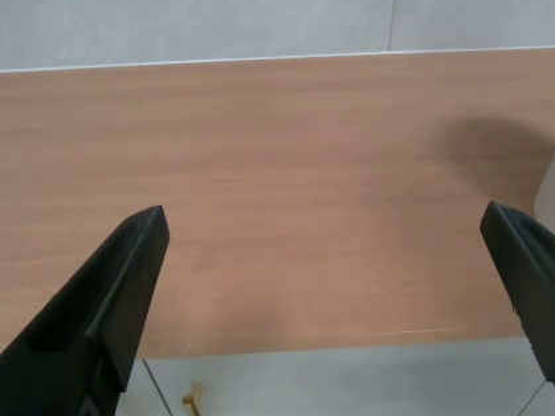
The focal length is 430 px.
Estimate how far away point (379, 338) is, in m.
0.351
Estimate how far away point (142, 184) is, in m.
0.498
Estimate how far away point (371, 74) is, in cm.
71.6
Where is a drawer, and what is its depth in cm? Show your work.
Pixel: (431, 399)
Edges: (174, 414), (532, 394)
Size in the image = sqrt((532 - 174)^2 + (414 - 394)^2) = 359 px
Actual size ≈ 38.8 cm
Distance from the camera = focal length * actual size / size in the image = 430 * 38.8 / 359 = 46.5 cm
